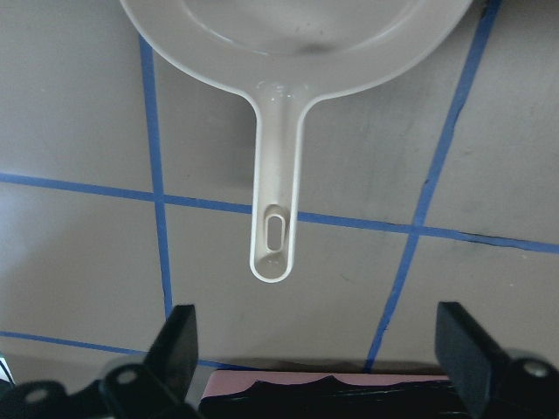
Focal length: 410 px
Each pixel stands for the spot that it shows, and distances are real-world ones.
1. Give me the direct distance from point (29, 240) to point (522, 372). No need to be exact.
Roughly 46 cm.
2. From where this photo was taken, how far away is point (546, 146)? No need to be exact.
Roughly 32 cm.
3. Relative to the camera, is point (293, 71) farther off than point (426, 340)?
No.
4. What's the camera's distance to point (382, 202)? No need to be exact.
Roughly 36 cm.
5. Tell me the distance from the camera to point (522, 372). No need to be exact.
Roughly 10 cm.
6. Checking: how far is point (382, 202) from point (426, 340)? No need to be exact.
Roughly 19 cm.
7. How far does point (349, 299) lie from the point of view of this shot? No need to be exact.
Roughly 42 cm.
